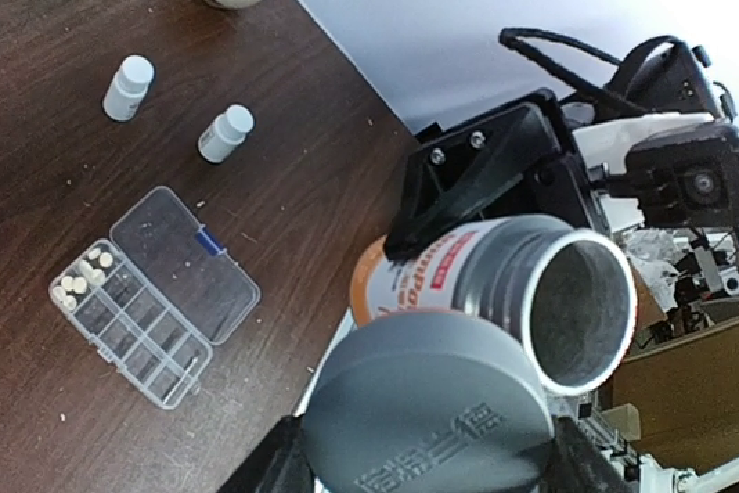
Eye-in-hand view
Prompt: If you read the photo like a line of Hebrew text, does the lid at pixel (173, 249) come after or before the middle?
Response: after

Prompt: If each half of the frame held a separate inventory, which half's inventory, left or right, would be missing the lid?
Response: right

